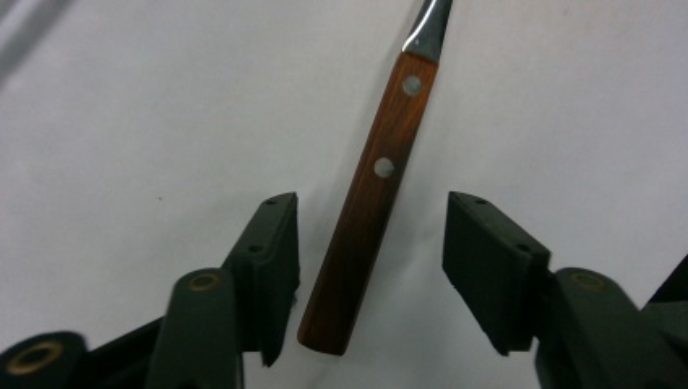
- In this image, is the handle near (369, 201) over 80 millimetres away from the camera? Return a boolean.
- true
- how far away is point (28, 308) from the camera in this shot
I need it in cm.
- ~11.4 centimetres
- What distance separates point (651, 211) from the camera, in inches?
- ~4.8 inches
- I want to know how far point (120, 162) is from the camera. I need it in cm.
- ~11.4 centimetres
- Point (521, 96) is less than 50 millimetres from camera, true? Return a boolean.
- false
